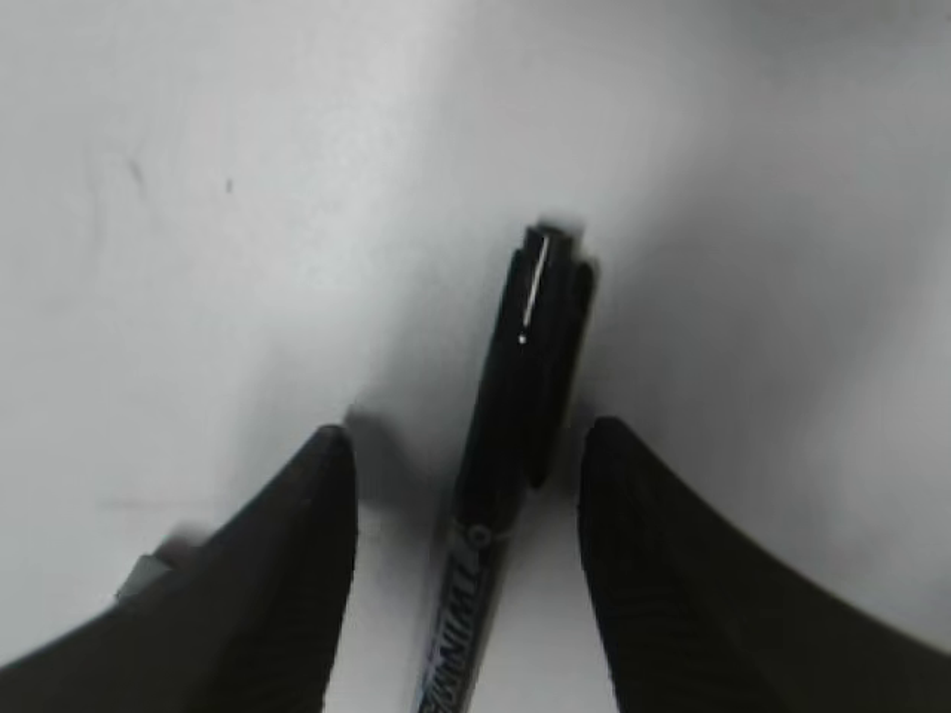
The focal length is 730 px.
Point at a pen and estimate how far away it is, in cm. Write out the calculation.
Pixel: (523, 386)
Opposite edges: (461, 462), (541, 482)
Size in pixels = √((541 - 461)² + (482 - 462)²) = 82 px
Physical size ≈ 1.3 cm
Distance = focal length · physical size / size in pixels = 730 · 1.3 / 82 = 11.6 cm
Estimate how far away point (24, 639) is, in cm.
13.8
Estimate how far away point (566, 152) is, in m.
0.104
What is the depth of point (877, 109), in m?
0.100
